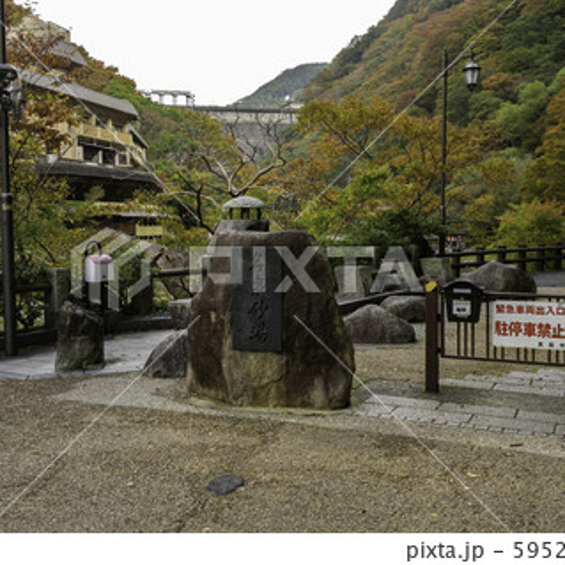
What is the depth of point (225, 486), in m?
3.971
